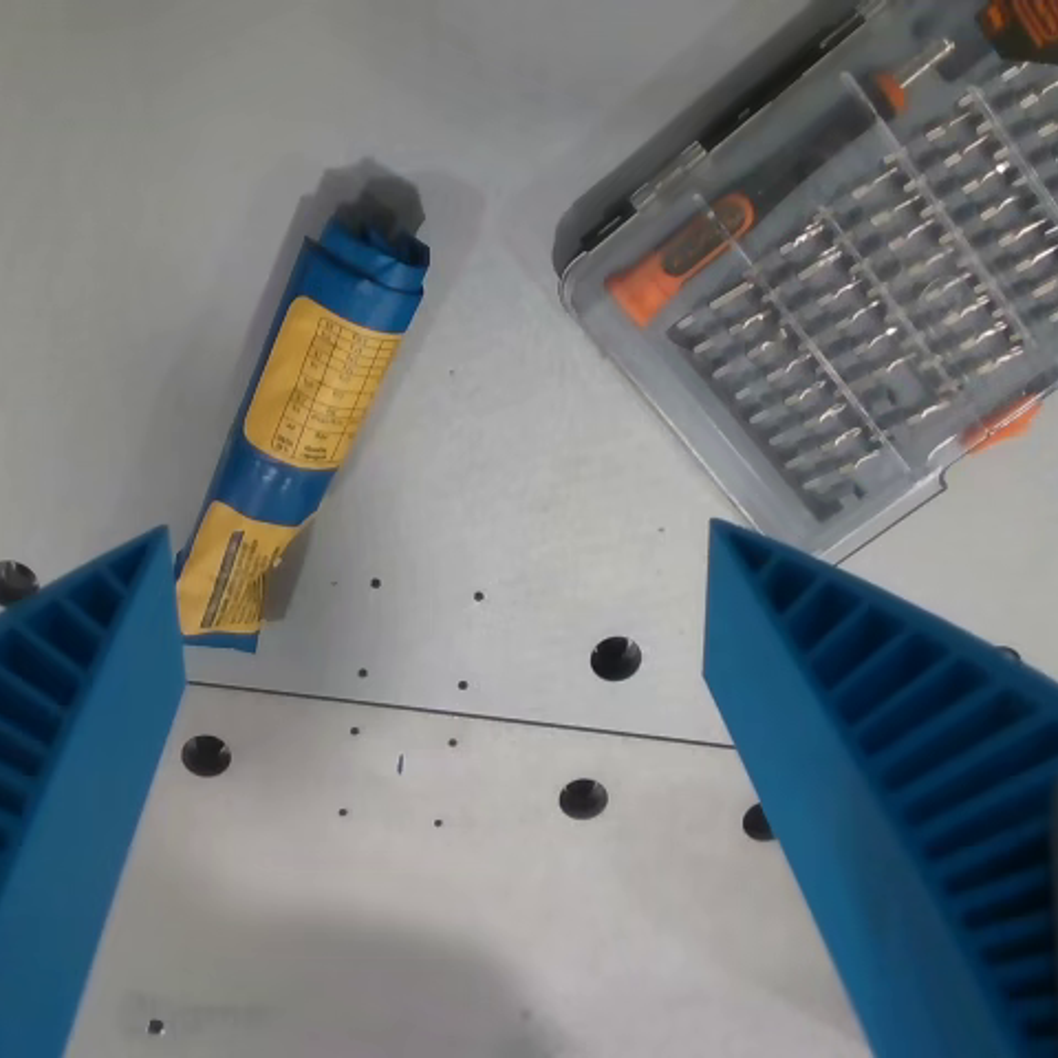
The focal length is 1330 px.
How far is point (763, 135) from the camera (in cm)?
38.5
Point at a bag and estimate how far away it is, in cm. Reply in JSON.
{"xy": [303, 419], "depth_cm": 39.8}
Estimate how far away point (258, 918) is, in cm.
52.8
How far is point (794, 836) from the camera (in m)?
0.132
